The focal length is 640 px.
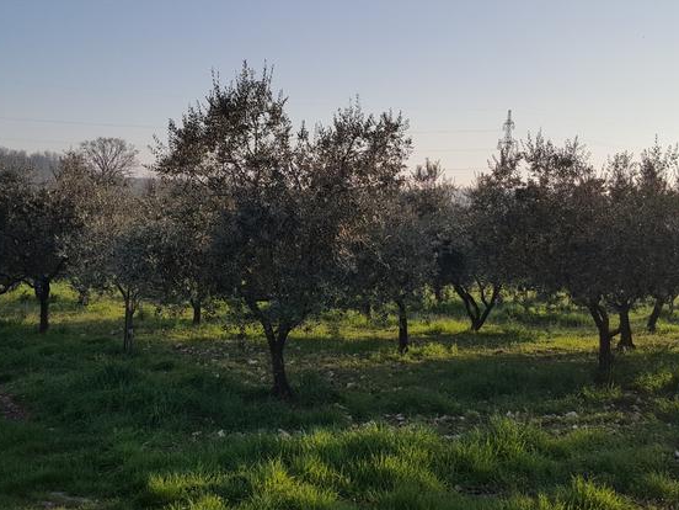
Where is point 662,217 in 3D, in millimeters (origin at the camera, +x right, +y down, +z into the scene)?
(9821, -1143, 19392)

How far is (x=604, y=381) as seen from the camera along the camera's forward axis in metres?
18.8

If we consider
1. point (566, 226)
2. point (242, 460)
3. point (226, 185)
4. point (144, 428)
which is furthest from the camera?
point (566, 226)

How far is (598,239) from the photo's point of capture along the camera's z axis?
61.8 ft

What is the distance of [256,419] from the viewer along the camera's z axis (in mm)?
14266

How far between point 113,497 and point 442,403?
874 cm

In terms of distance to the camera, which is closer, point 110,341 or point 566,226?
point 566,226

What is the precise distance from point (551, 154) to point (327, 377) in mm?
9979

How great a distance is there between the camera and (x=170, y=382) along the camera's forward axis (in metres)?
16.3

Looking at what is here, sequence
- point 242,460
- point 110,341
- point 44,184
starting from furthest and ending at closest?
point 44,184
point 110,341
point 242,460

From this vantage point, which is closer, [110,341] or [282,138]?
[282,138]

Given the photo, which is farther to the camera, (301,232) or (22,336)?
(22,336)

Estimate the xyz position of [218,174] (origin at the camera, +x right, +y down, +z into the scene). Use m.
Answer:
(-3.00, -1.99, 15.75)

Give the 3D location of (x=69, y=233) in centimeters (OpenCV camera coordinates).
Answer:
(-1192, -95, 2812)

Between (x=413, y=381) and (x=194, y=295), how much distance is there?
730 centimetres

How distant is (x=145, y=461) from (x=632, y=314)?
127ft

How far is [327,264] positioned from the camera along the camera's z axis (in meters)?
15.2

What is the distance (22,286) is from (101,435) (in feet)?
135

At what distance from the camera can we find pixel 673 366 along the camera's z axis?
66.3 ft

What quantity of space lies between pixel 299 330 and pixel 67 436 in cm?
1592

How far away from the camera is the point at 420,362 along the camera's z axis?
22.4 metres

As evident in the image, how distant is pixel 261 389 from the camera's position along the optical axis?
53.6 ft

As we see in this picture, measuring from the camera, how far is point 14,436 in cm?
1286
